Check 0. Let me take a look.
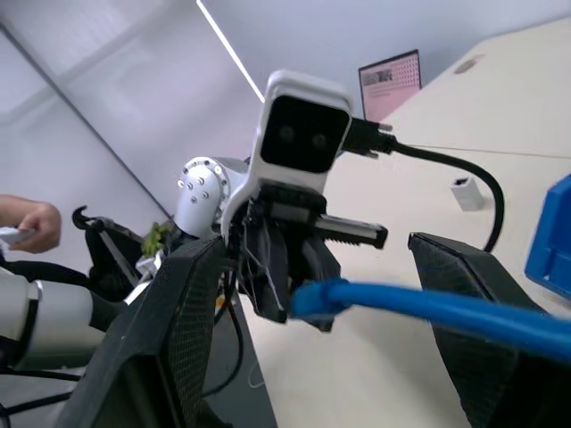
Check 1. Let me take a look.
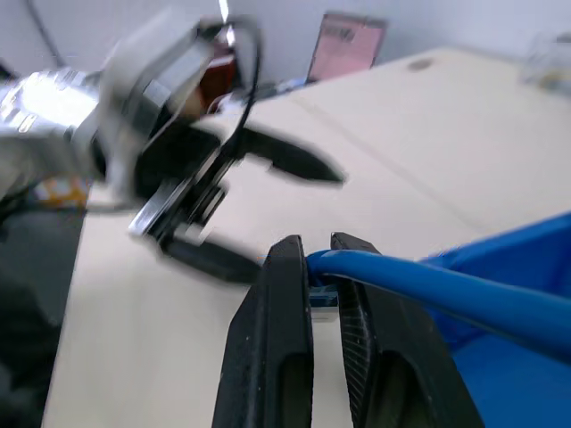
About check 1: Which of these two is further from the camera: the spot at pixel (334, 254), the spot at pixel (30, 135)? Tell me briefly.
The spot at pixel (30, 135), I'd say.
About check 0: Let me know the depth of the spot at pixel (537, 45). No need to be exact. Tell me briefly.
Somewhere near 61 cm.
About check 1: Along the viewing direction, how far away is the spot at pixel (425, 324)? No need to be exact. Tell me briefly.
I'd estimate 6 cm.
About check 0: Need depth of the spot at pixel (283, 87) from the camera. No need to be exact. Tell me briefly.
16 cm, roughly.
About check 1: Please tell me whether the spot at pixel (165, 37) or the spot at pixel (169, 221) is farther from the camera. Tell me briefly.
My answer is the spot at pixel (169, 221).
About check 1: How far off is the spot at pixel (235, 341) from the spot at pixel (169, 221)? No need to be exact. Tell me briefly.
About 13 cm, straight-line.
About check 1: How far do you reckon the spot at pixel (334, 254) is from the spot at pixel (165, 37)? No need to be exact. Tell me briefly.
My estimate is 12 cm.
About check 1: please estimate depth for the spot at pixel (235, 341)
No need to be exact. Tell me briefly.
Depth: 6 cm.
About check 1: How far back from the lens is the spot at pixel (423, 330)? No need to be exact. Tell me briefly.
Close to 6 cm.
